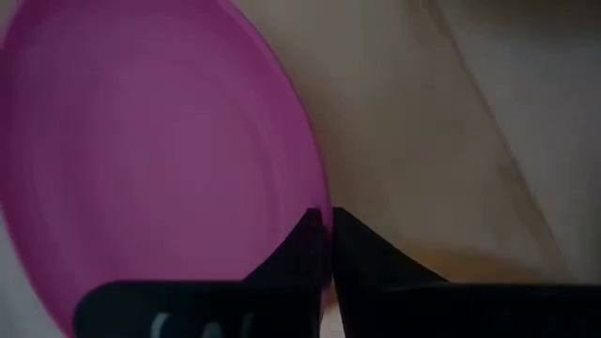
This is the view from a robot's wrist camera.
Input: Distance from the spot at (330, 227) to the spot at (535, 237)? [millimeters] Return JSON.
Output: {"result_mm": 88}
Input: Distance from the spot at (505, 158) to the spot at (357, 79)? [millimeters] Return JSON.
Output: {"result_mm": 66}
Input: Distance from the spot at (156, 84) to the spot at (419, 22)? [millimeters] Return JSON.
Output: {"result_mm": 120}
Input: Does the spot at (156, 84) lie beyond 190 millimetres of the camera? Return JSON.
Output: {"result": false}
